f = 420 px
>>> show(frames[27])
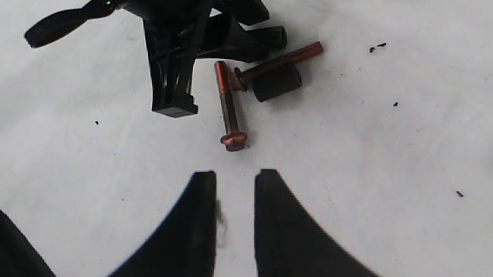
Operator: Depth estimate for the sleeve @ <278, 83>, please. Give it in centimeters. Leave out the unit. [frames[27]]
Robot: 29.9
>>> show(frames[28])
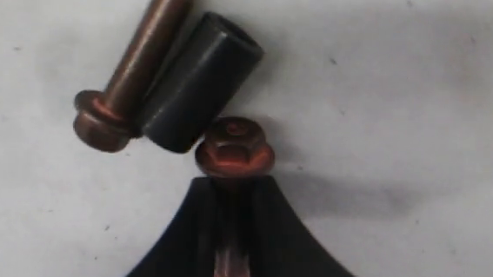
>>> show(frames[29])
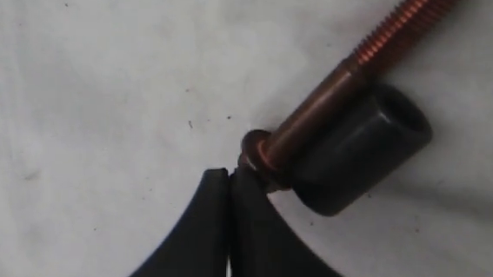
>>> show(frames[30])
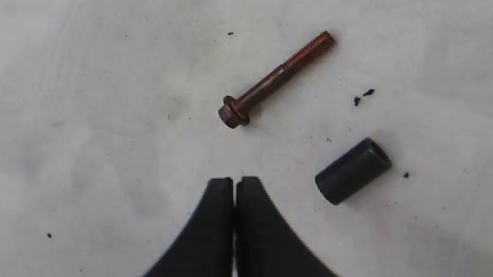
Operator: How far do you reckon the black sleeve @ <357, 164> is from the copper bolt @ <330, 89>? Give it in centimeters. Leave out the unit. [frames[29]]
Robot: 1.9
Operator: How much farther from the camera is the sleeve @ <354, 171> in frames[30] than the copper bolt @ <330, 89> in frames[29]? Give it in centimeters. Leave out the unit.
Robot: 9.1
